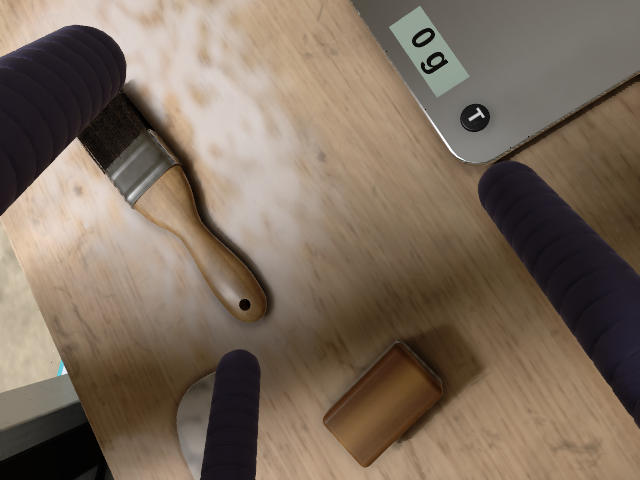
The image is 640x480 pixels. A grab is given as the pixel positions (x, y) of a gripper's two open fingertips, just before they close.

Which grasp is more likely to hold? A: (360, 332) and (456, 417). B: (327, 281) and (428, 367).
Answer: A

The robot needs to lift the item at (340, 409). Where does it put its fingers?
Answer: [[350, 361], [418, 433]]

